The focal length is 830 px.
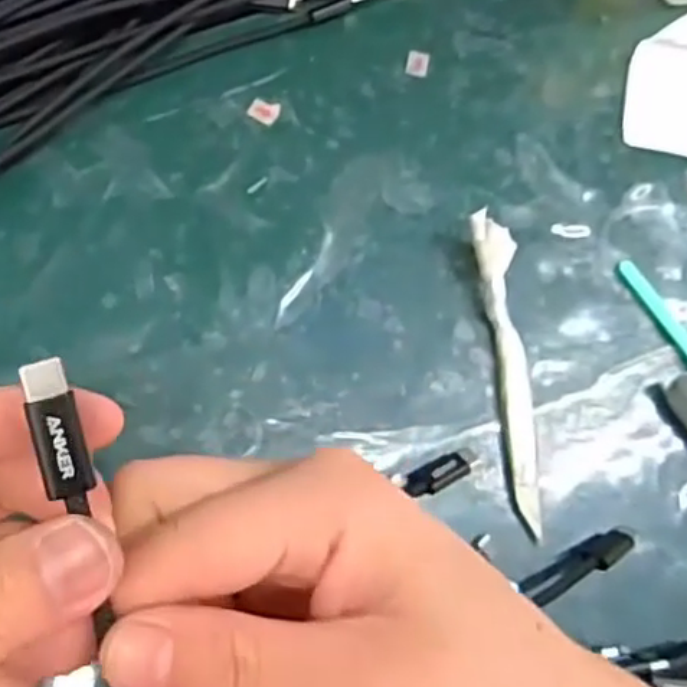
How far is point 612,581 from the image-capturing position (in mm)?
338

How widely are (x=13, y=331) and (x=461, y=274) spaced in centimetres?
18.4

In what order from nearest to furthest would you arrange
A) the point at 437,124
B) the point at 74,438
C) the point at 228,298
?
the point at 74,438 < the point at 228,298 < the point at 437,124

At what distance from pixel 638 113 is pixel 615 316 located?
0.097 m

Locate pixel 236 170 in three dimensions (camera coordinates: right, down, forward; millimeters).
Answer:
(-47, -75, 347)

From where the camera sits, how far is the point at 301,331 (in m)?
0.336

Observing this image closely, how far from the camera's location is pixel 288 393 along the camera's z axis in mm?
329

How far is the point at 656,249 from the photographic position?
0.380 meters

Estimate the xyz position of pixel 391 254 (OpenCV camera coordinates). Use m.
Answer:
(0.017, -0.039, 0.353)

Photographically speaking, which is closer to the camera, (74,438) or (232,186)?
(74,438)

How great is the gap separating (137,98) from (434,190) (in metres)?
0.134

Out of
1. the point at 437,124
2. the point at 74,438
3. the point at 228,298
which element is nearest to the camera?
the point at 74,438

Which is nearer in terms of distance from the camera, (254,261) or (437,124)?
(254,261)

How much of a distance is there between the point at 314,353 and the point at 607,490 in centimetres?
12.0

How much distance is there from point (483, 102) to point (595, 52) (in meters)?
0.062

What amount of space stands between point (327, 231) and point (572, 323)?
0.342 ft

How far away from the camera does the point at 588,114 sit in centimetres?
39.1

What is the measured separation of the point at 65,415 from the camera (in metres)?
0.151

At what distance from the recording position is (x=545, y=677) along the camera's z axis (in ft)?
0.622

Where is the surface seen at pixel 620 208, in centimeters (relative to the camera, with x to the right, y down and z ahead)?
(11.2, -6.0, 38.0)

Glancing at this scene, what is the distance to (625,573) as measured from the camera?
0.341 meters

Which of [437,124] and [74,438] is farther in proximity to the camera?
[437,124]

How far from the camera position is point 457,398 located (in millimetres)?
342
